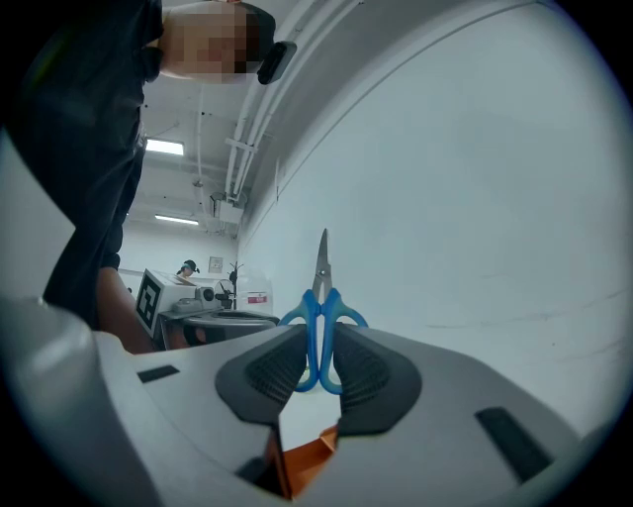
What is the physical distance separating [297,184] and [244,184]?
244.3cm

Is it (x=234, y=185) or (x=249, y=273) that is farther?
(x=234, y=185)

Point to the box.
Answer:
(309, 456)

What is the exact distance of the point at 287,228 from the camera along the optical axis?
117.5cm

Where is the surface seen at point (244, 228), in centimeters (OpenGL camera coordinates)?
(-182.1, 57.3, -352.6)

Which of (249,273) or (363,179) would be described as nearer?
(363,179)

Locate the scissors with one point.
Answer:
(321, 318)

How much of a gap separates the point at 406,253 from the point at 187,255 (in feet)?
18.348

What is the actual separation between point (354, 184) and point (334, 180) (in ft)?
0.515

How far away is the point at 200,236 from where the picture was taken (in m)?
4.181

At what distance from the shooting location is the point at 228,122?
1.699 m

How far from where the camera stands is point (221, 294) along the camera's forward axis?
3.227m

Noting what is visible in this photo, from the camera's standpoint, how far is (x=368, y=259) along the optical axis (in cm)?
51.5

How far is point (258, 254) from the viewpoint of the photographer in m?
1.907

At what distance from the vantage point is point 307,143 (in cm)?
111.0

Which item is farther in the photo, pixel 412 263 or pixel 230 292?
pixel 230 292

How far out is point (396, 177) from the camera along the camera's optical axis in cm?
44.9

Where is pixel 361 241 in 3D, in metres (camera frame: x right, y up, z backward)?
(0.168, 0.038, -0.553)

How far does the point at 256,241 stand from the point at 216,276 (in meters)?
3.405
